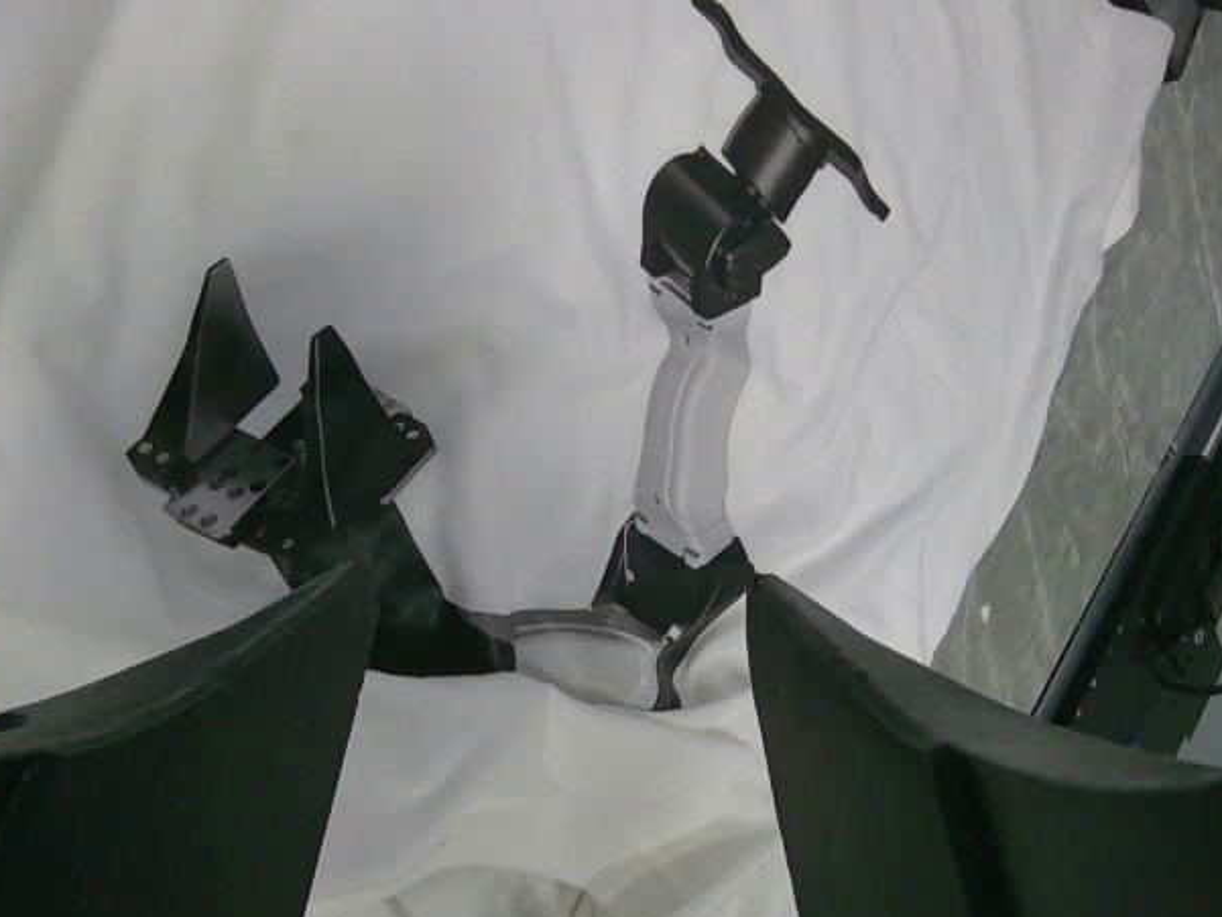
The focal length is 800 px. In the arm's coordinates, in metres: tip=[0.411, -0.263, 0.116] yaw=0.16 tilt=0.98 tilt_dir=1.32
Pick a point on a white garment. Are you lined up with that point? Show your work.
White garment: pixel (417, 173)
Going straight down, the gripper lands at: (400, 548)
Error right in the image ≈ 0.003 m
Error up in the image ≈ 0.109 m
Image right, in the arm's axes = (cos(yaw), sin(yaw)) = (cos(0.16), sin(0.16)) = (0.987, 0.159)
Image up, in the arm's axes = (-sin(yaw), cos(yaw)) = (-0.159, 0.987)
Move = error right × image right + error up × image up = 0.003 × (0.987, 0.159) + 0.109 × (-0.159, 0.987) = (-0.014, 0.108) m
Target = tip + move = (0.411, -0.263) + (-0.014, 0.108) = (0.397, -0.155) m
Distance to move = √((-0.014)² + 0.108²) = 0.109 m
Lined up (within 0.02 m)? 0.109 ≥ 0.02, so no
